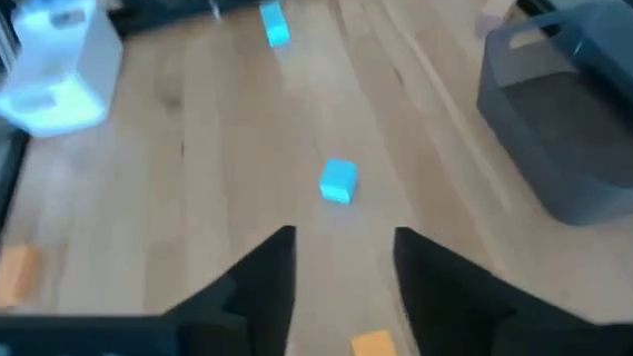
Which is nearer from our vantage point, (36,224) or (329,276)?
(329,276)

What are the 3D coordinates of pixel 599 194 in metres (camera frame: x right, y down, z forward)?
(0.216, 0.012, 0.277)

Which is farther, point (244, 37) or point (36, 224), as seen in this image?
point (244, 37)

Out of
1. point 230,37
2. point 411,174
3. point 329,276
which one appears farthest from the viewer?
point 230,37

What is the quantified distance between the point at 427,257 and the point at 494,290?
0.017 metres

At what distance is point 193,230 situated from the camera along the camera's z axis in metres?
0.385

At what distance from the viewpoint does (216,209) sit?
395mm

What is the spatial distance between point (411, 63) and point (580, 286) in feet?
1.023

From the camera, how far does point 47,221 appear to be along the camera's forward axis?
421 millimetres

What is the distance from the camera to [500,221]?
1.126ft

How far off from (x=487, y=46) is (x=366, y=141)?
0.512ft

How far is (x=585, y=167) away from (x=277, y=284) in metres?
0.396

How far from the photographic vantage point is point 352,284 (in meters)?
0.330

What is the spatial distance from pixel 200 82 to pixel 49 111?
20.5 centimetres

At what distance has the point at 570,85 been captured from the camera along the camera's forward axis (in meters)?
0.417

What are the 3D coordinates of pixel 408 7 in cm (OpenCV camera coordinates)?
(13.7, -25.4, 54.1)

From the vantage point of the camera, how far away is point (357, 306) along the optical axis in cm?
31.9

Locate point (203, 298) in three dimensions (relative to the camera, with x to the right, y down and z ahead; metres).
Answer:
(-0.020, 0.022, 0.063)

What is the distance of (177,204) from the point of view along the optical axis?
1.334 ft

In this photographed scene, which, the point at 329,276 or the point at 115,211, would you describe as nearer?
the point at 329,276

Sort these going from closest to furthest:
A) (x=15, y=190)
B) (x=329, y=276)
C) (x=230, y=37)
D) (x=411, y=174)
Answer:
(x=329, y=276)
(x=411, y=174)
(x=15, y=190)
(x=230, y=37)

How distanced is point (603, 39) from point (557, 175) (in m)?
0.188

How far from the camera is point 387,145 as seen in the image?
1.343ft
